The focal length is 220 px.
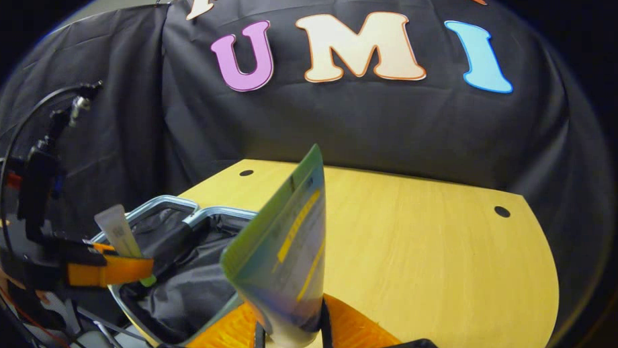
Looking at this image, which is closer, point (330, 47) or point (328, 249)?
point (328, 249)

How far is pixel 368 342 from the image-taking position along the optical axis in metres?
0.07

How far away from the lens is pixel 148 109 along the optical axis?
0.74m

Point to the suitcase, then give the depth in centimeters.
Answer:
(157, 205), 49.1 centimeters

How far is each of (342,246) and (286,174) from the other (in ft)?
1.33

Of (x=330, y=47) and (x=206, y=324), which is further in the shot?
(x=330, y=47)

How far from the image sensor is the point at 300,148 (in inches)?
30.10

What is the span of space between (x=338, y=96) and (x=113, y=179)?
3.399 feet

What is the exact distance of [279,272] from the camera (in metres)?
0.07

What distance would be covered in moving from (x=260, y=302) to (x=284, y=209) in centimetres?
3.8

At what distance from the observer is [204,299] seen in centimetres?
26.0

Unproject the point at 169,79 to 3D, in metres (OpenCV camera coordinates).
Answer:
(-0.655, -0.563, 0.794)

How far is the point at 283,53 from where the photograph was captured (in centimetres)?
61.4

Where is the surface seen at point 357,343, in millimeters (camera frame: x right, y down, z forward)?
(25, 87, 68)

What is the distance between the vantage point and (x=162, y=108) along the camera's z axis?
830 mm

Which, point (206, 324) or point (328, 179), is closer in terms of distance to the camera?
point (206, 324)

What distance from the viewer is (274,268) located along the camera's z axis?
2.54 inches

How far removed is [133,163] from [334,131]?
2.730 ft
